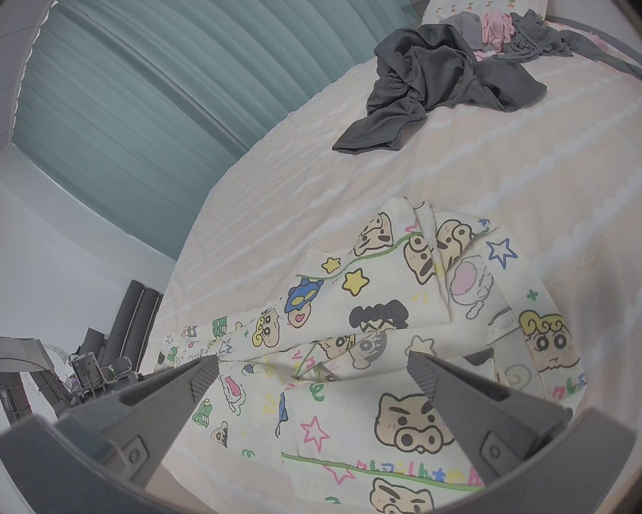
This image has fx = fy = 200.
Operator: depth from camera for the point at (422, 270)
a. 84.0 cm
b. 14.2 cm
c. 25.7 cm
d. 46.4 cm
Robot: b
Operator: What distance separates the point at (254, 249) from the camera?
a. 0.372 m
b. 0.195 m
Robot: a
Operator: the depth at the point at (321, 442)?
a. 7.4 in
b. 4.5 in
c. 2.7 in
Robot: b
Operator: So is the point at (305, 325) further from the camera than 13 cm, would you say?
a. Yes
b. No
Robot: a
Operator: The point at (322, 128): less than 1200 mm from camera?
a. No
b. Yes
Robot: b
